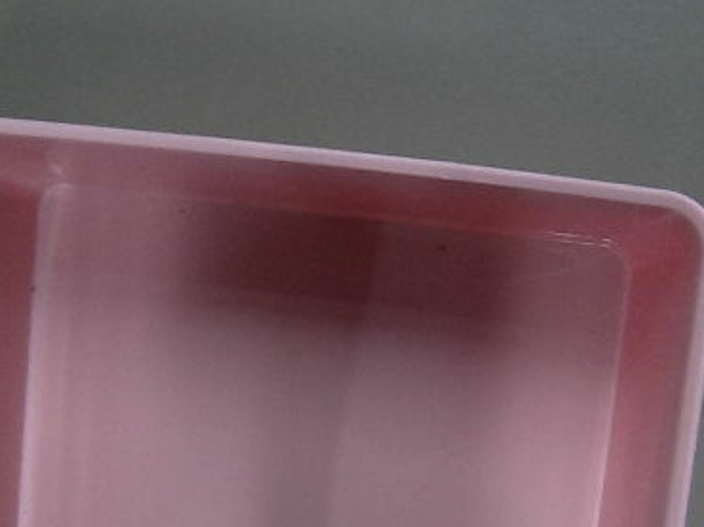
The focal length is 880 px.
Prompt: Work out how far the point at (610, 12) is from the camera's viewpoint. (in inches) Answer in JSON.
Response: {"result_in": 12.1}

Prompt: What's the straight distance from the point at (344, 323) over to the point at (610, 12), in inches? Answer in JSON.
Response: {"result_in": 5.7}

Prompt: Could you check if the point at (414, 14) is closer to the camera than 20 in? Answer in JSON.
Response: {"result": true}

Prompt: camera to the point at (463, 391) distance pls
(in inches) Answer in JSON.
Response: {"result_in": 12.4}

Prompt: Tell me the distance from the viewpoint to the point at (526, 21). (in inches) Answer in JSON.
Response: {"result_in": 12.3}

Prompt: How much distance separates the camera from the point at (359, 311), in inches? Answer in JSON.
Response: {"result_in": 12.7}

Prompt: does the point at (344, 323) exceed 9 in in distance from the camera
Answer in JSON.
Response: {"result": true}

